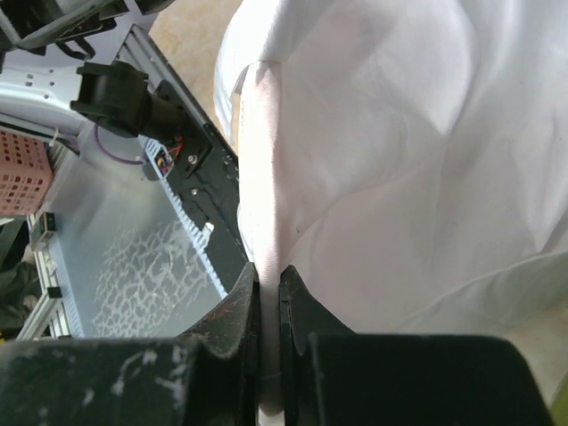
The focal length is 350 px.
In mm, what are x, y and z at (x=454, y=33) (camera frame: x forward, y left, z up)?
(304, -149, 157)

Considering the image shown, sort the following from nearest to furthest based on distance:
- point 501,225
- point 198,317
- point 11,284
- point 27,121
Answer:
point 501,225 < point 198,317 < point 27,121 < point 11,284

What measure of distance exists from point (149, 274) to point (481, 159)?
0.488m

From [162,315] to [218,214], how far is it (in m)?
0.185

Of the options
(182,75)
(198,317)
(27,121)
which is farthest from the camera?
(27,121)

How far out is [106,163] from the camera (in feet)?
2.295

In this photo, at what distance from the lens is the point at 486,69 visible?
30.0 centimetres

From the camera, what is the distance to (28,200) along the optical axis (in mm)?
850

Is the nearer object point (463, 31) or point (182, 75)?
point (463, 31)

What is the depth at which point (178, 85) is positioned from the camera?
0.583 meters

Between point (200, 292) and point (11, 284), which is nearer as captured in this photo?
point (200, 292)

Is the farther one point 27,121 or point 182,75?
point 27,121

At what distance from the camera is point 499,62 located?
293 mm

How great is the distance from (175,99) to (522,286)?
539 mm

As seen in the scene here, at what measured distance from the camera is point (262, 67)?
6.01 inches

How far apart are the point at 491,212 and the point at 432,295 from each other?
8.9 cm

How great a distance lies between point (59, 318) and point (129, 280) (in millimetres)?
281

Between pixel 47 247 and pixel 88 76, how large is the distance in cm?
56.1

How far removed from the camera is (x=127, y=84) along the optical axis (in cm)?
45.2

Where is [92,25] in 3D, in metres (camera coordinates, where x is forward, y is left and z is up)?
(0.268, 0.148, 0.145)

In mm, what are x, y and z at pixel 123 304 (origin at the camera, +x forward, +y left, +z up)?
(594, 275, -157)

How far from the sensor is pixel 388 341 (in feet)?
0.110

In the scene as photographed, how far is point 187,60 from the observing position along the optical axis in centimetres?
58.0
